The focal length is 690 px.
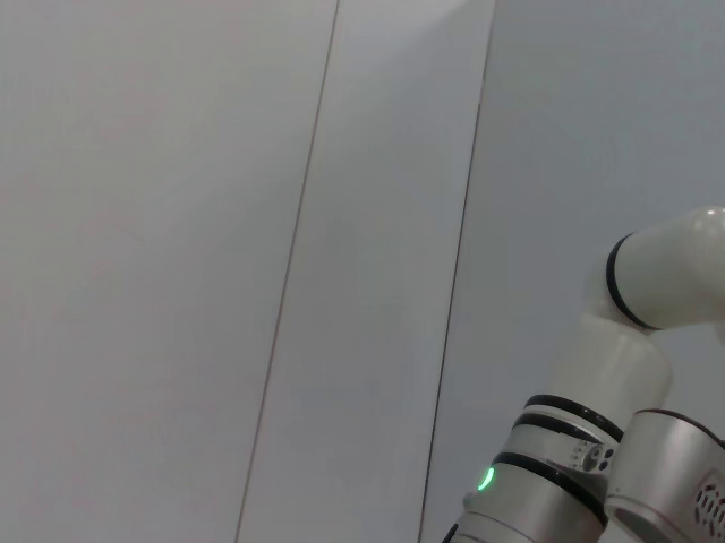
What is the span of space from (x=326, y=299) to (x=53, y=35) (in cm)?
37.2

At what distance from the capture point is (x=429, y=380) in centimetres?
95.1

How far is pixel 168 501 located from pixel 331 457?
235mm

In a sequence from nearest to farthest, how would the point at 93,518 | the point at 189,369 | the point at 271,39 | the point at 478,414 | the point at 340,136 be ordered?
the point at 93,518, the point at 189,369, the point at 271,39, the point at 340,136, the point at 478,414

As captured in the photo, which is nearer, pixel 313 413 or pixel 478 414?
pixel 313 413

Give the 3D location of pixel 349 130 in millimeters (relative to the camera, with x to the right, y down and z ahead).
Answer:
(-6, -160, 765)

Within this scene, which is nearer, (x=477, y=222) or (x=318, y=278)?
(x=318, y=278)

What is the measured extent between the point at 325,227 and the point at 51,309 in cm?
32.7

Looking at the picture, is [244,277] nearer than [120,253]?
No

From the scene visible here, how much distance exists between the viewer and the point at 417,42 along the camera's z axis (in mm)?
896

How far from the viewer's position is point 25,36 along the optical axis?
17.44 inches

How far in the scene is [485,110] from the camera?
106.6cm

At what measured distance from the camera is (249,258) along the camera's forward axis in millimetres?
628

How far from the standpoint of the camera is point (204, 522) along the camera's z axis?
1.910ft

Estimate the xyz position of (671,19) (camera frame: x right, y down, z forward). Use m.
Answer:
(0.445, -0.360, 0.981)

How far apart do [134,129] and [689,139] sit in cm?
73.6

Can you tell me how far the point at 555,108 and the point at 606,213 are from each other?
18.4 cm

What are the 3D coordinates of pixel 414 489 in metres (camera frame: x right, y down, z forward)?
(0.078, 0.284, 0.916)

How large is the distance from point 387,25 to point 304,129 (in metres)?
0.225

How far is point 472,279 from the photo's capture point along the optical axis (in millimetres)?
998

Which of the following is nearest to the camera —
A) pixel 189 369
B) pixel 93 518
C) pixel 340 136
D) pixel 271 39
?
pixel 93 518

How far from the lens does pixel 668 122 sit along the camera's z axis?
94.2 cm

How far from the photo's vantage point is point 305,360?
2.311 feet
